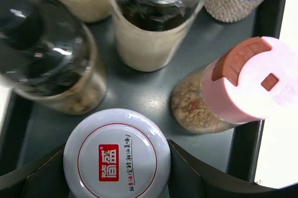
**What's the camera depth reading for the white printed lid seen at (117, 161)? I need it in centimeters. Use a full sentence.**
The camera is separated from the white printed lid seen at (117, 161) by 11.6cm.

